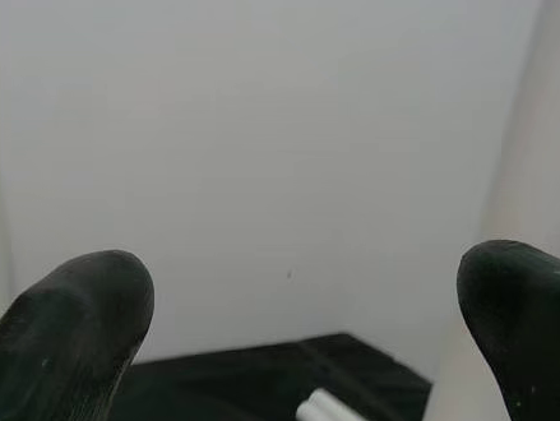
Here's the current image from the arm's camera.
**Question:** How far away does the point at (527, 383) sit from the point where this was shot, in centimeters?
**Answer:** roughly 7.8 cm

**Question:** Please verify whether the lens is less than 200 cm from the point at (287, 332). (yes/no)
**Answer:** yes

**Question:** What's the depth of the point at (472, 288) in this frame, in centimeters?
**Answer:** roughly 9.7 cm

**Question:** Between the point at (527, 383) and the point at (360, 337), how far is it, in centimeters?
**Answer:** roughly 77.6 cm

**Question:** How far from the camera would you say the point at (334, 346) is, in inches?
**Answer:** roughly 31.4 in

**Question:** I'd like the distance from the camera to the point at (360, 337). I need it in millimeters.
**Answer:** roughly 829 mm

